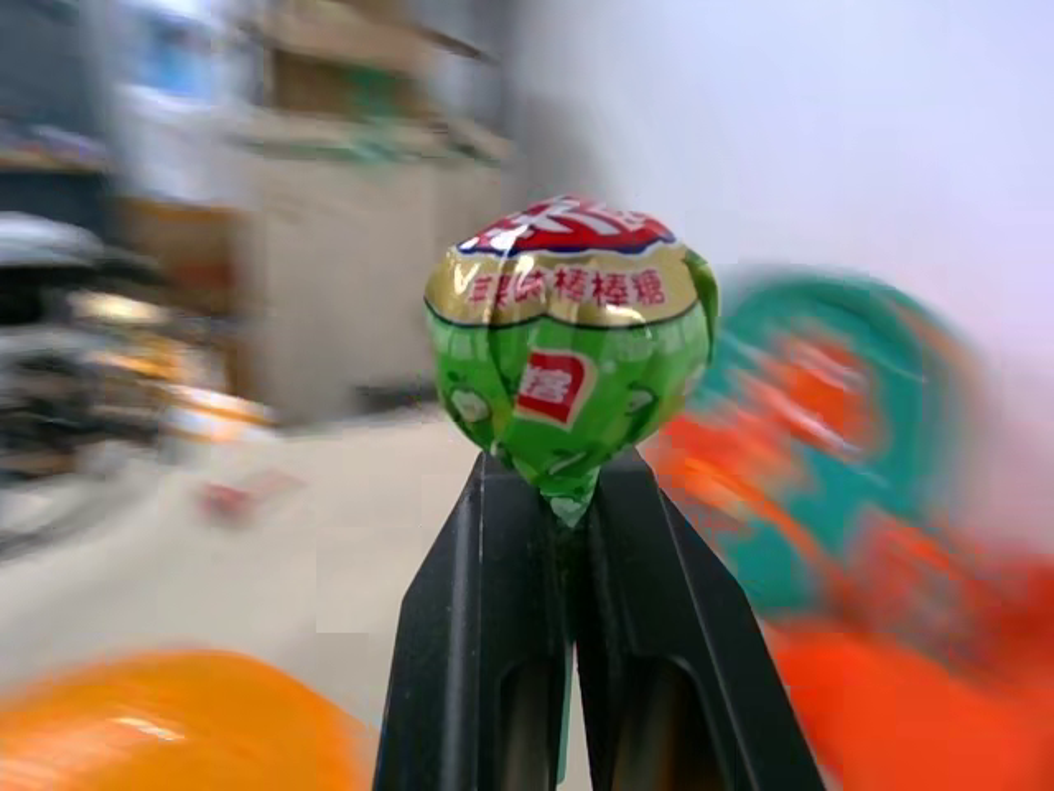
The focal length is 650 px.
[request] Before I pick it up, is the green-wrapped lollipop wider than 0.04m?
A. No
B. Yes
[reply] A.
